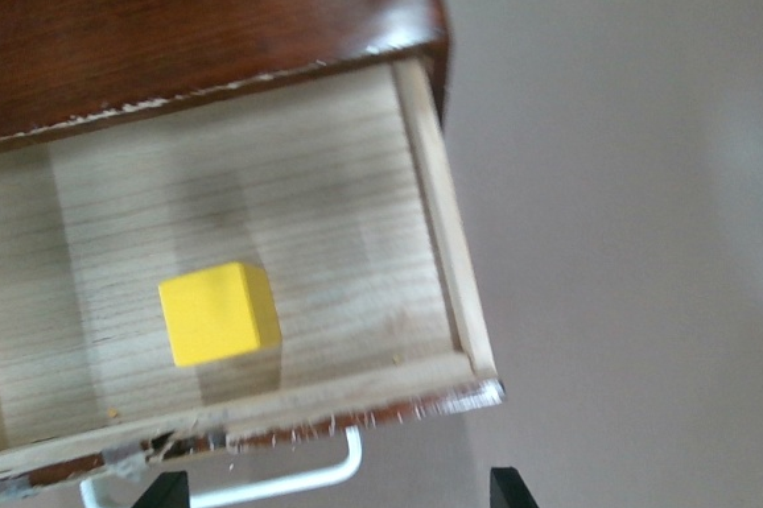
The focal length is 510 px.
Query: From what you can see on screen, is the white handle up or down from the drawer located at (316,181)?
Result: down
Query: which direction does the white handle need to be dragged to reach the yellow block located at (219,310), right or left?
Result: right
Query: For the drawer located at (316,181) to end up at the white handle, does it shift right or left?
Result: left
